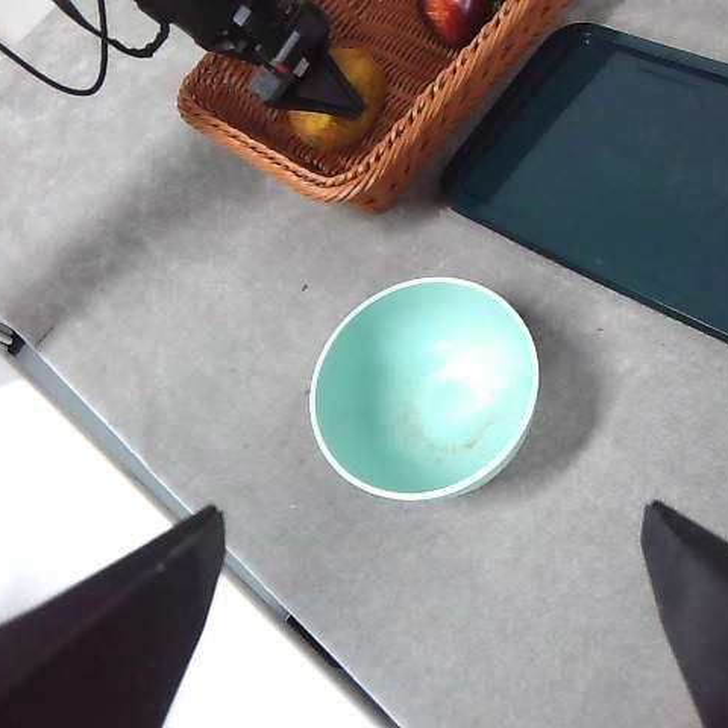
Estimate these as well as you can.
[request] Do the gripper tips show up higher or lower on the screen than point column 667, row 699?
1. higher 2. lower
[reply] 1.
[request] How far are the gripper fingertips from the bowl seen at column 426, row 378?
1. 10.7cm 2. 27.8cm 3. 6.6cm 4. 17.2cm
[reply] 2.
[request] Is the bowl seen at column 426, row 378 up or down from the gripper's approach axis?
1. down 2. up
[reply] 1.
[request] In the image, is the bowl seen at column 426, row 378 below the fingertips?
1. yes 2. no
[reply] 2.
